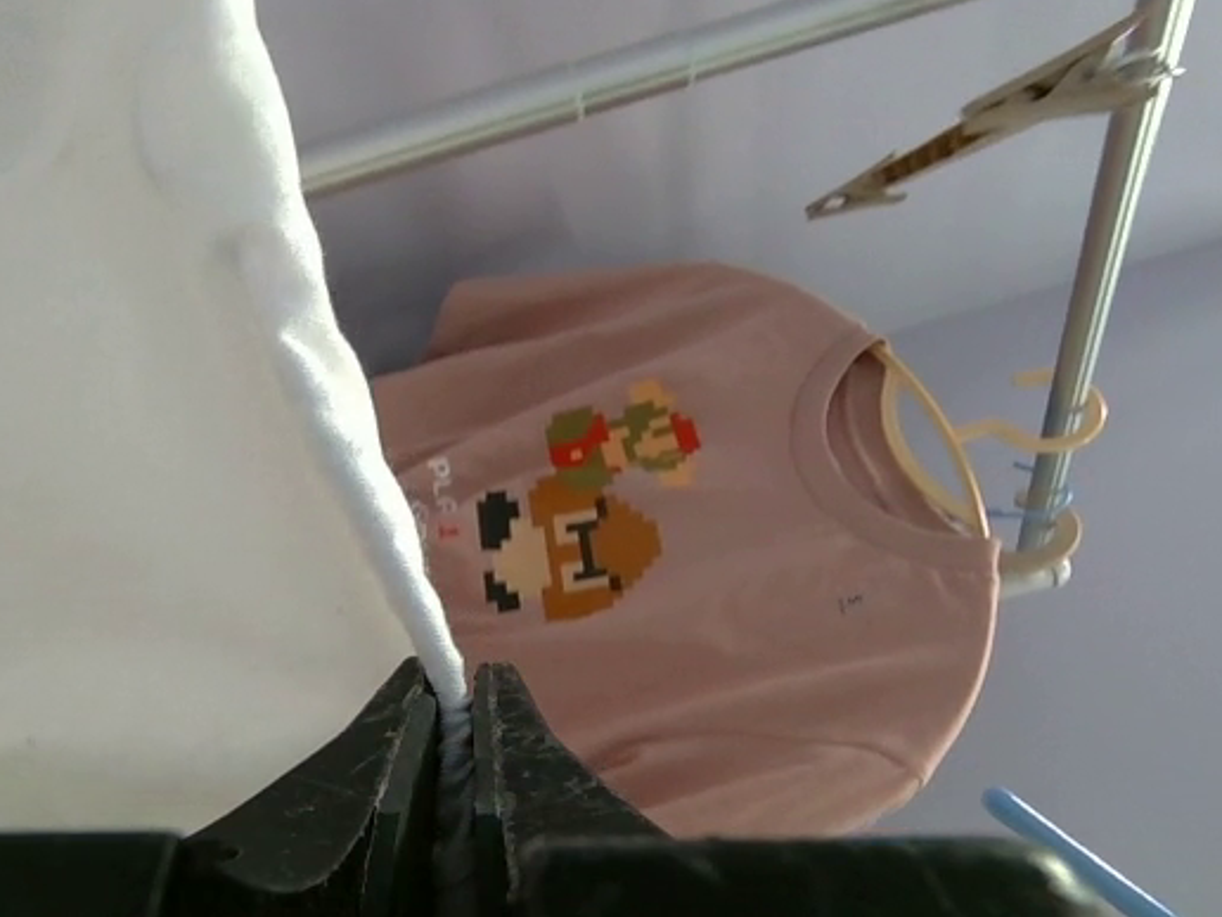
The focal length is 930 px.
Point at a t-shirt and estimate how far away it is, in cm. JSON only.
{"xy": [669, 515], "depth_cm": 58.3}
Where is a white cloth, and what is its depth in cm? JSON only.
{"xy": [74, 548], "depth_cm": 17.5}
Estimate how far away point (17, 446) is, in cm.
17.7
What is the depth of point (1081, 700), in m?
0.740
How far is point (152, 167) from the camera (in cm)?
16.1
